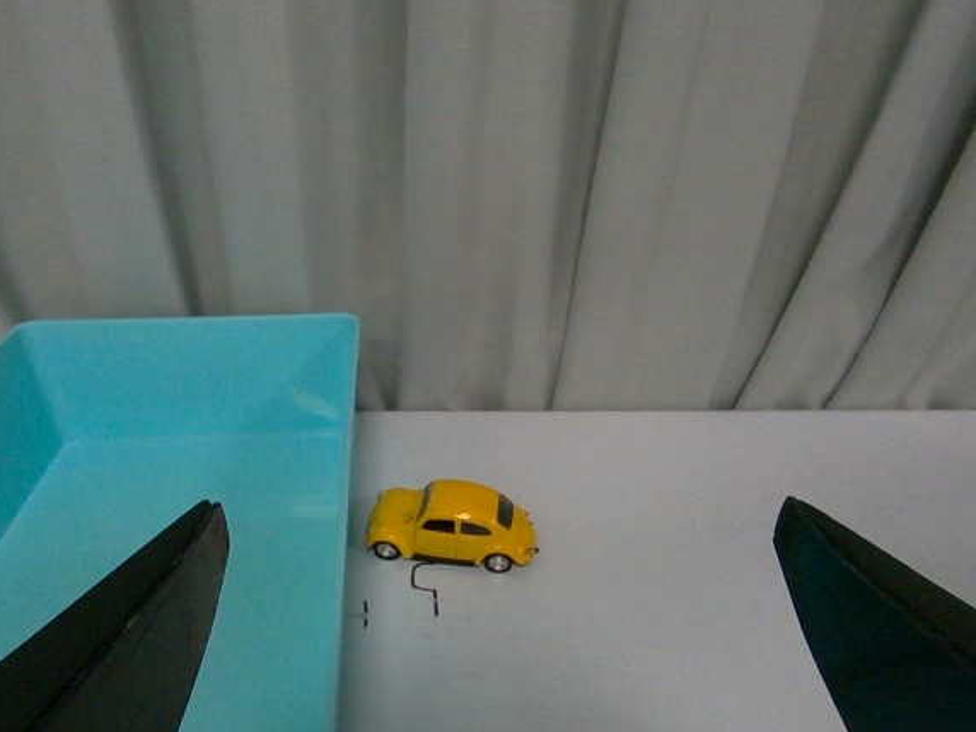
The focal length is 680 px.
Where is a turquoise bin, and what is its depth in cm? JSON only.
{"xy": [86, 430], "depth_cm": 51.7}
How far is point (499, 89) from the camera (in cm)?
40.9
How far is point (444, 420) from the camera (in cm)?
55.2
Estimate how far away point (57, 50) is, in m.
0.394
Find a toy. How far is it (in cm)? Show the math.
Position in the image: (451, 522)
Opposite edges: (372, 513), (534, 533)
Size in the image = sqrt((534 - 372)**2 + (533 - 513)**2) = 163 px
Actual size ~ 10.2 cm
Depth = focal length * actual size / size in the image = 680 * 10.2 / 163 = 42.6 cm
